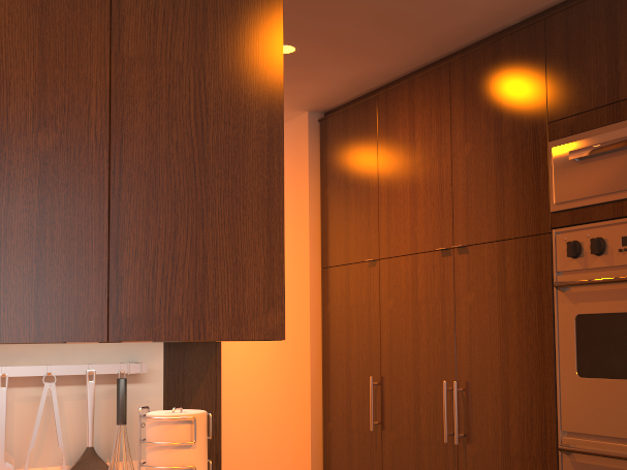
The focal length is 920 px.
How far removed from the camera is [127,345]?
241 cm

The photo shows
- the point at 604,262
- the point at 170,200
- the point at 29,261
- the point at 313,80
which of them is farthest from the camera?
the point at 313,80

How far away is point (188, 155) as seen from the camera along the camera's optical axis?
87.2 inches

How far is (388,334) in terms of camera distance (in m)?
4.22

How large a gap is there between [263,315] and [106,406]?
0.49 metres

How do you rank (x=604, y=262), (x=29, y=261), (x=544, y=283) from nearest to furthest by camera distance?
(x=29, y=261) < (x=604, y=262) < (x=544, y=283)

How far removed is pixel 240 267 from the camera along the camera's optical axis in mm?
2246

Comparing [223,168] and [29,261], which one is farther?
[223,168]

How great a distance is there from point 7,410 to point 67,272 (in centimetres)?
45

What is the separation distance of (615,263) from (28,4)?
1955 mm

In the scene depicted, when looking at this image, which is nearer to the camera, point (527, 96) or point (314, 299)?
point (527, 96)

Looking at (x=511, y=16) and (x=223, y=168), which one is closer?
(x=223, y=168)

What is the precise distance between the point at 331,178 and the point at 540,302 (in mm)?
1748

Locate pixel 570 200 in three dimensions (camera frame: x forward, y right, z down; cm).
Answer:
(318, 90, -12)

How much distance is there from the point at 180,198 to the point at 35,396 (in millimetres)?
619

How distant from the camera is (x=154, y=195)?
85.3 inches

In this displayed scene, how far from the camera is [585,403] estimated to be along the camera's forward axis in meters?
3.07

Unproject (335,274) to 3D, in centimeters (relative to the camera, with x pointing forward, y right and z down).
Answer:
(471, 11, 20)

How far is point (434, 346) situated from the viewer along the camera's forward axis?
3.89 meters

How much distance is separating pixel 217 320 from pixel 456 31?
1954 millimetres

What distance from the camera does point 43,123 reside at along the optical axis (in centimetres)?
207

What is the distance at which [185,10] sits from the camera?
7.39ft

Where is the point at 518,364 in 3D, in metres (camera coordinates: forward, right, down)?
(3.40, 0.77, 0.49)
